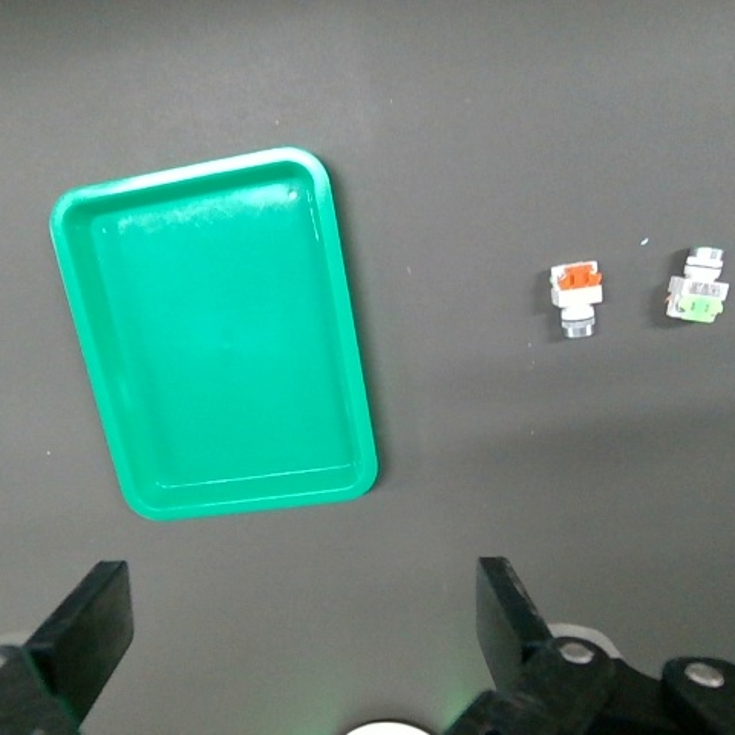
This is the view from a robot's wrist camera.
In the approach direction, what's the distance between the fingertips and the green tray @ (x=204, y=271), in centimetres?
41.2
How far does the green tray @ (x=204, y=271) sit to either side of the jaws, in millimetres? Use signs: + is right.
-122
